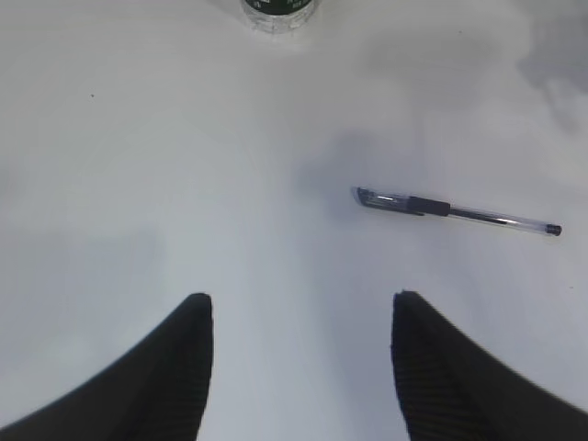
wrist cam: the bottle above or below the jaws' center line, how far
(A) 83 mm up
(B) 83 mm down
A
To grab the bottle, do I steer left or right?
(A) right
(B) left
B
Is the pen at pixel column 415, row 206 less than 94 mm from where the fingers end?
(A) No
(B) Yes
A
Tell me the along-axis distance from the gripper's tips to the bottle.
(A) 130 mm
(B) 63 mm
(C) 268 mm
C
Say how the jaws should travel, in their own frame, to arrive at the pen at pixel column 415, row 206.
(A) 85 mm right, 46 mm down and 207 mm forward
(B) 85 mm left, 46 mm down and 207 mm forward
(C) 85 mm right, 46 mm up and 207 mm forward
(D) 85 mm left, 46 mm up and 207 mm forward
A
